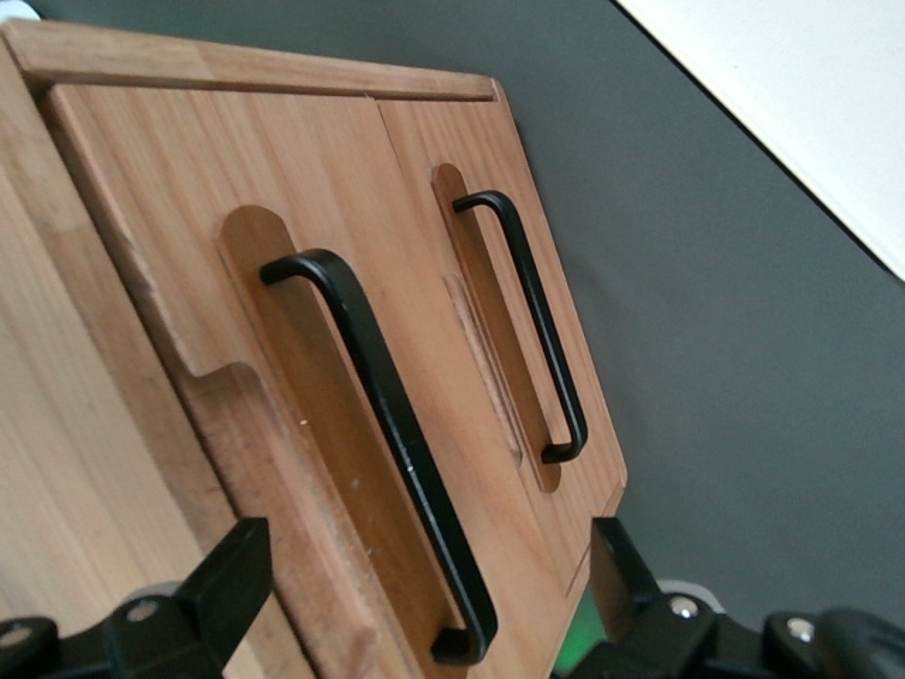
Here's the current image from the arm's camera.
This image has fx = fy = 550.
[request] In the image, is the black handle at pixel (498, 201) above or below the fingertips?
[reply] Above.
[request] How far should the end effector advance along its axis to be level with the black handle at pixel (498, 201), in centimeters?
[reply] About 16.3 centimeters.
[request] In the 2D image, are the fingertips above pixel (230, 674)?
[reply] Yes.
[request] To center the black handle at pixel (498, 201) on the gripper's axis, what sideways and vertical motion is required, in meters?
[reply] 0.031 meters to the right / 0.110 meters up.
